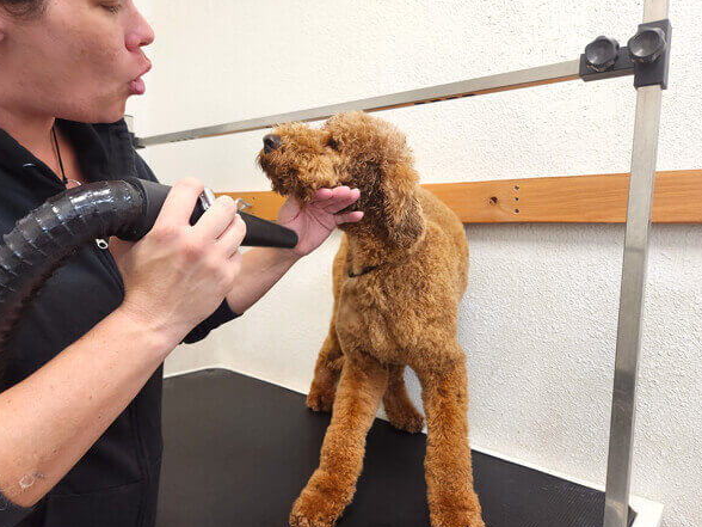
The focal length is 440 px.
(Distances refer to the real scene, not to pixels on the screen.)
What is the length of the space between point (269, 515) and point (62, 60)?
0.79 meters

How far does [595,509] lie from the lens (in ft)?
2.75

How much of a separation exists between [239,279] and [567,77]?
58 centimetres

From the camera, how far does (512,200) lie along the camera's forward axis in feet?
3.23

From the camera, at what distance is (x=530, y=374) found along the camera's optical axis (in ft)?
3.38

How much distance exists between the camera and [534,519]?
31.7 inches

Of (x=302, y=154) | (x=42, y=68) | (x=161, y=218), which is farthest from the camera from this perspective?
(x=302, y=154)

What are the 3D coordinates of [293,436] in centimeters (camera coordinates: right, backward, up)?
(-15, -113, -45)

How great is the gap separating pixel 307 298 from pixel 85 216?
1109mm

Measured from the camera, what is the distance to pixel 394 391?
45.2 inches

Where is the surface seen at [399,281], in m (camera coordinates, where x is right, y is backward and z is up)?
(0.09, -0.80, -0.03)

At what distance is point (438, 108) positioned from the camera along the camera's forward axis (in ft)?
3.63

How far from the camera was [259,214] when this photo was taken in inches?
59.1

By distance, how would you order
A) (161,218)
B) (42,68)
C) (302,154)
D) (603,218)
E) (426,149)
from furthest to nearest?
(426,149) → (603,218) → (302,154) → (42,68) → (161,218)

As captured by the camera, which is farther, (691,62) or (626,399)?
(691,62)

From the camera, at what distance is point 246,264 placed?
761 millimetres

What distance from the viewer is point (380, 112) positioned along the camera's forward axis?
48.0 inches

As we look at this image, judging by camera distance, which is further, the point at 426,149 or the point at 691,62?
the point at 426,149

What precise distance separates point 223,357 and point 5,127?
137cm

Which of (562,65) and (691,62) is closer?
(562,65)

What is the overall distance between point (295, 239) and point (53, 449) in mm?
397

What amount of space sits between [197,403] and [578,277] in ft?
3.72

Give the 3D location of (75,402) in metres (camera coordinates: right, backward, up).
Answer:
(-0.22, -0.35, -0.11)
